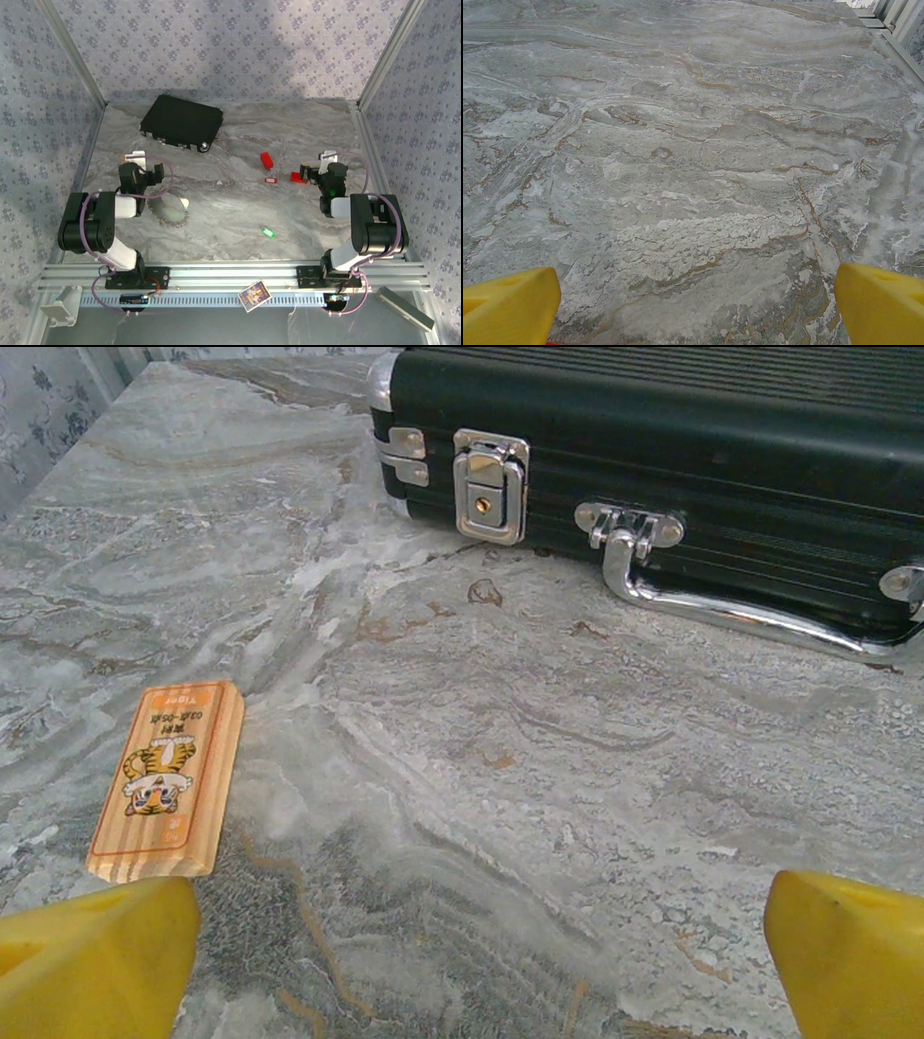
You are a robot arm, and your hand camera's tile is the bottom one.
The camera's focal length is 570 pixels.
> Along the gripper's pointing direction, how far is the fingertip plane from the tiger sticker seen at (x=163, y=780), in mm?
66 mm
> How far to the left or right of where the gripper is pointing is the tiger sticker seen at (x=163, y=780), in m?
left: 0.09 m
